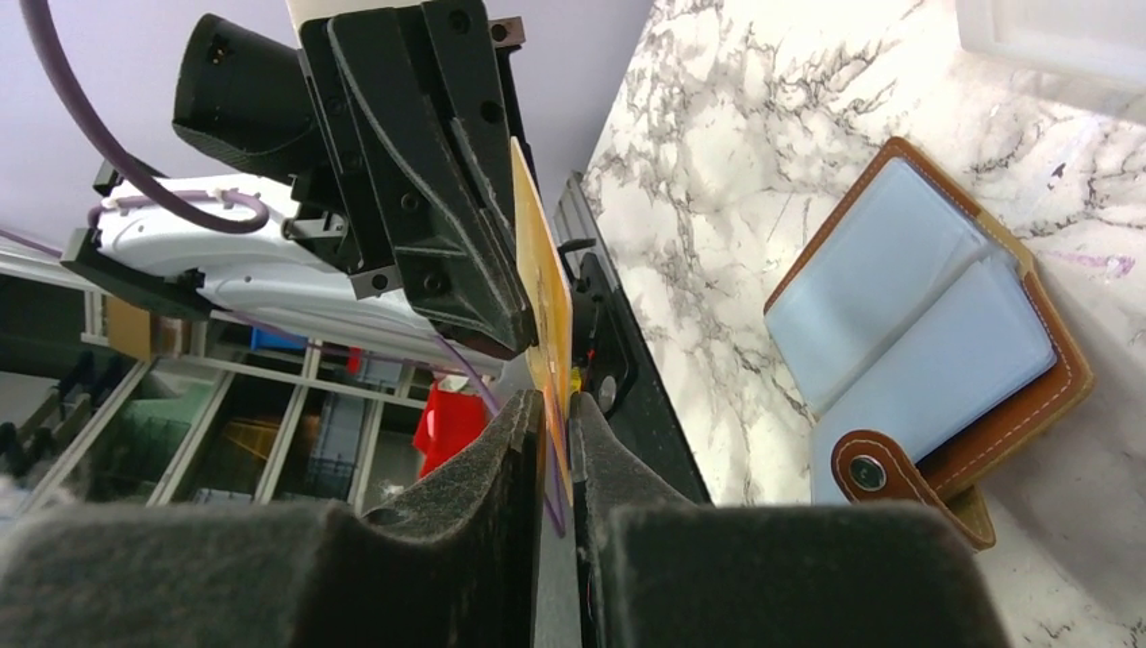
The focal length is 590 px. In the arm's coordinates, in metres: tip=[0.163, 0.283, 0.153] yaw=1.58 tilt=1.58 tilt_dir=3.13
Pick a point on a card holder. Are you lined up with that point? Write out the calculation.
Card holder: pixel (933, 397)
Spot straight below the gripper: (955, 497)
Error right in the picture ≈ 0.025 m (measured in the arm's xy plane; from this camera angle, the point appears left of the landing spot)
Error up in the picture ≈ 0.016 m
Picture right, in the arm's axes = (cos(yaw), sin(yaw)) = (cos(1.58), sin(1.58)) = (-0.009, 1.000)
Picture up, in the arm's axes = (-sin(yaw), cos(yaw)) = (-1.000, -0.009)
Move = error right × picture right + error up × picture up = 0.025 × (-0.009, 1.000) + 0.016 × (-1.000, -0.009) = (-0.016, 0.025) m
Goal = tip + move = (0.163, 0.283) + (-0.016, 0.025) = (0.147, 0.308) m
Length of the move = √((-0.016)² + 0.025²) = 0.030 m
Lined up (within 0.02 m)? 0.030 ≥ 0.02, so no
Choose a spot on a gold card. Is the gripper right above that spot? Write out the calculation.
Gold card: pixel (538, 263)
Spot straight below the gripper: (955, 497)
Error right in the picture ≈ 0.019 m (measured in the arm's xy plane; from this camera angle, the point appears left of the landing spot)
Error up in the picture ≈ 0.026 m
Picture right, in the arm's axes = (cos(yaw), sin(yaw)) = (cos(1.58), sin(1.58)) = (-0.009, 1.000)
Picture up, in the arm's axes = (-sin(yaw), cos(yaw)) = (-1.000, -0.009)
Move = error right × picture right + error up × picture up = 0.019 × (-0.009, 1.000) + 0.026 × (-1.000, -0.009) = (-0.026, 0.019) m
Goal = tip + move = (0.163, 0.283) + (-0.026, 0.019) = (0.137, 0.302) m
Length of the move = √((-0.026)² + 0.019²) = 0.032 m
Lined up (within 0.02 m)? 0.032 ≥ 0.02, so no
